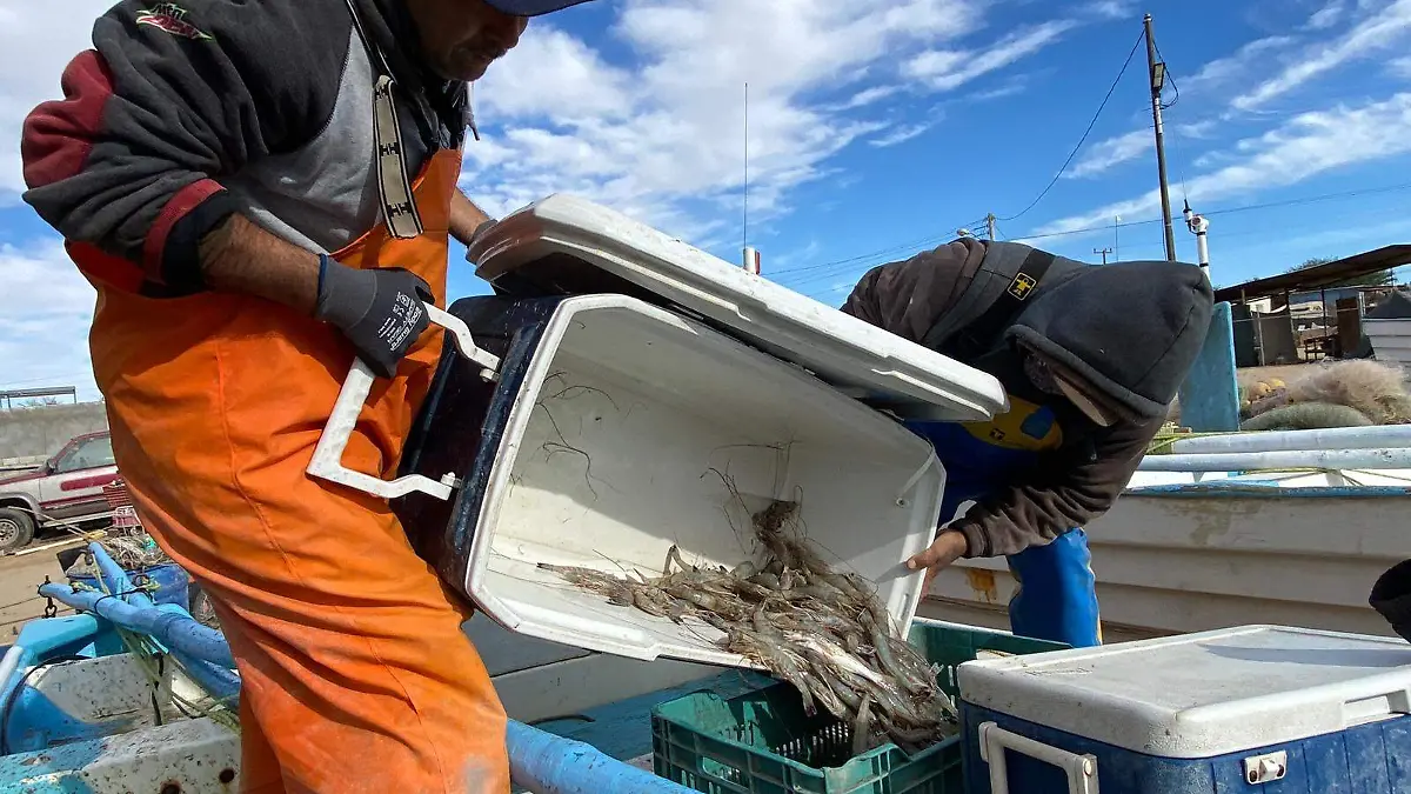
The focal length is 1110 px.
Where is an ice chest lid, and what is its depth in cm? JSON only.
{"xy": [728, 304], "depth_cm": 116.9}
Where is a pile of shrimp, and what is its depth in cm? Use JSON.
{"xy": [798, 632], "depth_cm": 141.2}
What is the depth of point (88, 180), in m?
0.86
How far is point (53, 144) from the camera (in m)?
0.87
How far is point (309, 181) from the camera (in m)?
1.00
